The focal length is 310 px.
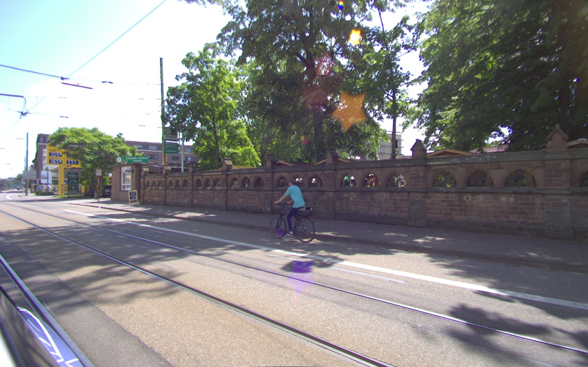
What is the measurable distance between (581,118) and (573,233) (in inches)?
241

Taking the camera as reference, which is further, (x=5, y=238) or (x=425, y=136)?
(x=425, y=136)

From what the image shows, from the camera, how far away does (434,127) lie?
30.1 metres

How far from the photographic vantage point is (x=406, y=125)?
1259 inches

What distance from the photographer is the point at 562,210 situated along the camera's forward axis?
25.2ft

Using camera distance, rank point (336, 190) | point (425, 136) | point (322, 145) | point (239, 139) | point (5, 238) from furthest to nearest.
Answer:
point (425, 136) → point (239, 139) → point (322, 145) → point (336, 190) → point (5, 238)

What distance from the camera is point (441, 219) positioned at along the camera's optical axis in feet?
31.4

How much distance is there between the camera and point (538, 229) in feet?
26.2

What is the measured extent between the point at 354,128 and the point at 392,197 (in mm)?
7678

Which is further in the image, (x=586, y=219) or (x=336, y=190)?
(x=336, y=190)

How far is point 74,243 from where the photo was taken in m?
8.10

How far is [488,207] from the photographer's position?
8.77 m

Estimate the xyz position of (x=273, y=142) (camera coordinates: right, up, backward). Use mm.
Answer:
(-2006, 4845, -38284)

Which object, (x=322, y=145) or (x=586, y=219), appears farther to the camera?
(x=322, y=145)

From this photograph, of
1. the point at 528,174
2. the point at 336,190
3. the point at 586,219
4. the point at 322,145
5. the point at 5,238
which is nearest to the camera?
the point at 586,219

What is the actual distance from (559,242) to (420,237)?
306cm

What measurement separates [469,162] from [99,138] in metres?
43.3

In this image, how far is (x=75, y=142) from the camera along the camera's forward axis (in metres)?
35.4

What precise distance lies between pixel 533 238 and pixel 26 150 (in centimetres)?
7213

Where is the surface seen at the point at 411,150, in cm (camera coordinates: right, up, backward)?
(406, 103, -1013)

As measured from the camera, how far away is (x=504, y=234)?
8449 millimetres

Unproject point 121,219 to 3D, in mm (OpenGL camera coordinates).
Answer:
(-8149, -1738, -14832)

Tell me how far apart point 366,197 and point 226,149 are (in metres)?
13.0
